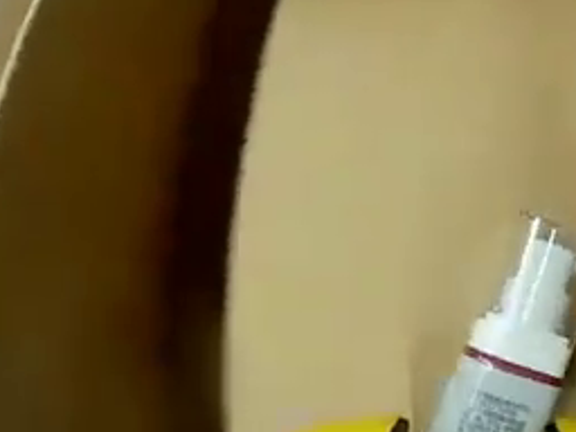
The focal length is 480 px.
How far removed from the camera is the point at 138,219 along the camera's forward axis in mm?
147

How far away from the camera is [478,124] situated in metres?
0.15

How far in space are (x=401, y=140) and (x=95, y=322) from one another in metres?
0.11

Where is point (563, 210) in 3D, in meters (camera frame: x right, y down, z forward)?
(0.086, -0.001, 0.131)

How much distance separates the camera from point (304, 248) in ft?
0.51

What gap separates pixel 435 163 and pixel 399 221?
2.3cm

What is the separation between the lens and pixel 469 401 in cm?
10.4

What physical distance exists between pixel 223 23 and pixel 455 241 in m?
0.12

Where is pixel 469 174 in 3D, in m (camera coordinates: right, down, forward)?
(0.058, -0.013, 0.143)

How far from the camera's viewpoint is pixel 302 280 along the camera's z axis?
0.15 metres

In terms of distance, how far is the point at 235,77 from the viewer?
0.583 feet

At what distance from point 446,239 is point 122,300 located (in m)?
0.10

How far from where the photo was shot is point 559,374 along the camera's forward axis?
0.10 meters

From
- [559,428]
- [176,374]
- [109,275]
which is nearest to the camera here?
[559,428]

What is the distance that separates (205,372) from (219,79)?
0.342 ft

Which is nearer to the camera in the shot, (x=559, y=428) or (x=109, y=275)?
(x=559, y=428)

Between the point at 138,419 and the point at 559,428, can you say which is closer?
the point at 559,428

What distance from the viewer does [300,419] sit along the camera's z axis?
14.7 centimetres

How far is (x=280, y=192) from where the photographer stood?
6.41 inches

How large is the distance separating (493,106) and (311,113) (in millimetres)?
63

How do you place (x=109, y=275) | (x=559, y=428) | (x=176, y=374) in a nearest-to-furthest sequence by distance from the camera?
(x=559, y=428) → (x=109, y=275) → (x=176, y=374)

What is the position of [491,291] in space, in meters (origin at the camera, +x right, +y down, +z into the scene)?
(0.061, 0.024, 0.135)

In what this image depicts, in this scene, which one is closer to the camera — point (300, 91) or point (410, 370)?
point (410, 370)
